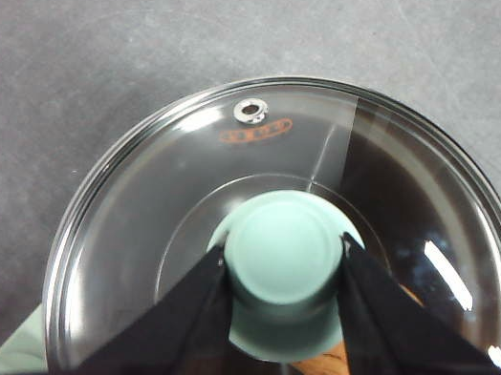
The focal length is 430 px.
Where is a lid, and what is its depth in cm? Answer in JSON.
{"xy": [337, 141], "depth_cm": 17.9}
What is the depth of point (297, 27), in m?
0.365
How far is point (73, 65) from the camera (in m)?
0.342
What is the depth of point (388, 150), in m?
0.172
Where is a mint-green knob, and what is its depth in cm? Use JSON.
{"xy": [284, 248], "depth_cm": 11.0}
